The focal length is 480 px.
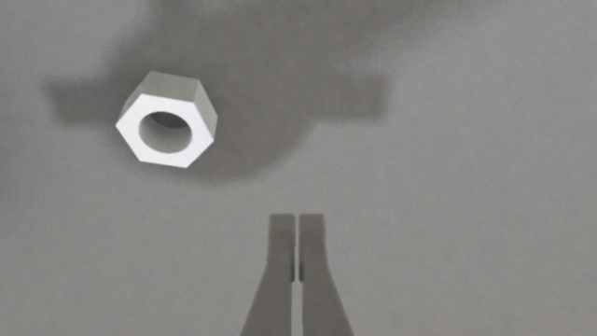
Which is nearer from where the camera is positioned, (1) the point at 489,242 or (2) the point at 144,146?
(2) the point at 144,146

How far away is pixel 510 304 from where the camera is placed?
305mm

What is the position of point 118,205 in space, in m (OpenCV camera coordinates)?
(-0.088, 0.018, 0.236)

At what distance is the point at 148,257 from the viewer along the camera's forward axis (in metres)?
0.262

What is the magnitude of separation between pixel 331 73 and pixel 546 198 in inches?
5.23

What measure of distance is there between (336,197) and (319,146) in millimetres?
34

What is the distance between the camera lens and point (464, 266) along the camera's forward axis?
277mm

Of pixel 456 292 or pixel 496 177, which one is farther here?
pixel 456 292

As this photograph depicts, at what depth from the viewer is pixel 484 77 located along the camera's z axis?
0.195 m

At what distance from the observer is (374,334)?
323 mm

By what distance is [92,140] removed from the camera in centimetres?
20.9

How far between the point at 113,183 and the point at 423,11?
0.155m

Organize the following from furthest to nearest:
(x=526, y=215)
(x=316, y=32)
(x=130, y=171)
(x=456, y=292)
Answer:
(x=456, y=292)
(x=526, y=215)
(x=130, y=171)
(x=316, y=32)

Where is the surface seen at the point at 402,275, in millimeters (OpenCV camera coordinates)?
(60, 62, 281)

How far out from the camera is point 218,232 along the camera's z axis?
0.251 metres

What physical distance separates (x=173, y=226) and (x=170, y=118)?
0.068 metres

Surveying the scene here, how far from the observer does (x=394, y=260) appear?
271 millimetres

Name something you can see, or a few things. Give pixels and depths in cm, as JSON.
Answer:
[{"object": "nut", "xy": [159, 136], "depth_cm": 20.0}]
